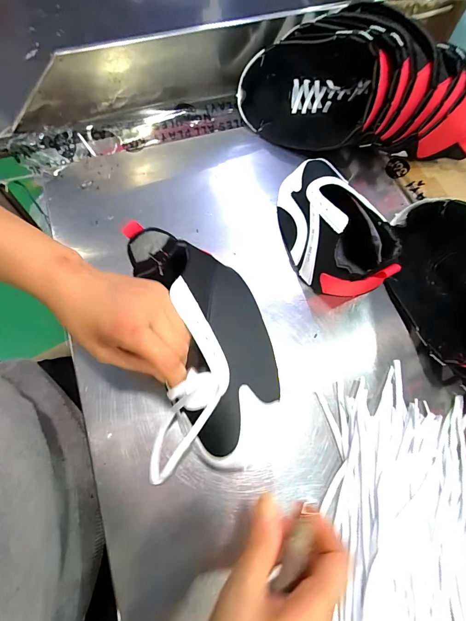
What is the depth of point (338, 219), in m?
0.35
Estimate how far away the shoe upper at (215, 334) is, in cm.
30.0
